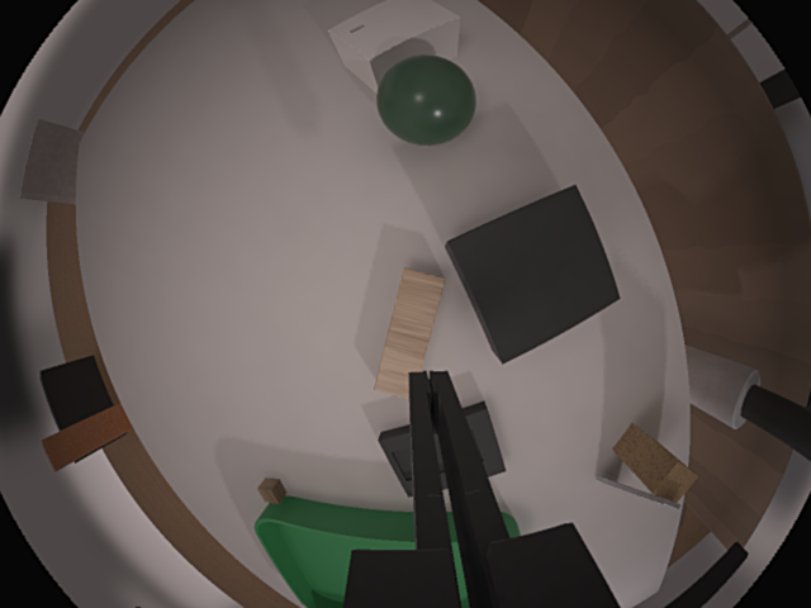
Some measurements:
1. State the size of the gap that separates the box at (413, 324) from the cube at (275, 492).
17cm
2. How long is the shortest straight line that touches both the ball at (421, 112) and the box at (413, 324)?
8cm
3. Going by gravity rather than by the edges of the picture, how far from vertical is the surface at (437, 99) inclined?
53 deg
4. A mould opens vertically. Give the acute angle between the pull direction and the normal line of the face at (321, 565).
0 deg
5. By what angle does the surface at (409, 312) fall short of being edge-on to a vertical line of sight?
90 deg
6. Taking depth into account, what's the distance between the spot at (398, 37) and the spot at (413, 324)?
21cm
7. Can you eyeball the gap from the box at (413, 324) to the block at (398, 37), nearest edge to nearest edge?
15cm
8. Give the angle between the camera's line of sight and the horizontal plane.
82 deg
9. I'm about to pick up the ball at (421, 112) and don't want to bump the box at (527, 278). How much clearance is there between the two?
6cm
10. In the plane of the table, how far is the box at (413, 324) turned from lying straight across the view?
76 deg
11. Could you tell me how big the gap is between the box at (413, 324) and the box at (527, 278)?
1cm
